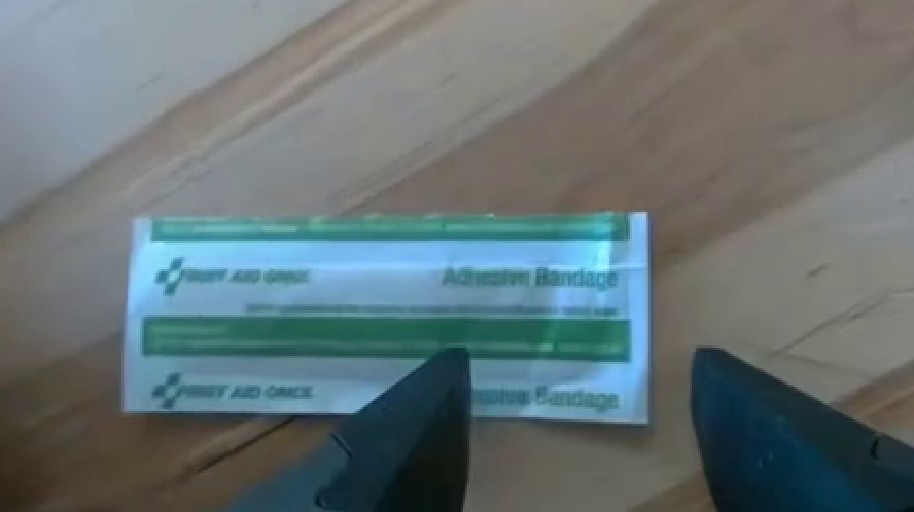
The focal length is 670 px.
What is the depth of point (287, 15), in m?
0.117
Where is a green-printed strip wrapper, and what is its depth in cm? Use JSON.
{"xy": [291, 309], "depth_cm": 11.8}
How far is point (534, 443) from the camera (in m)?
0.117
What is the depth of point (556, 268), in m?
0.115
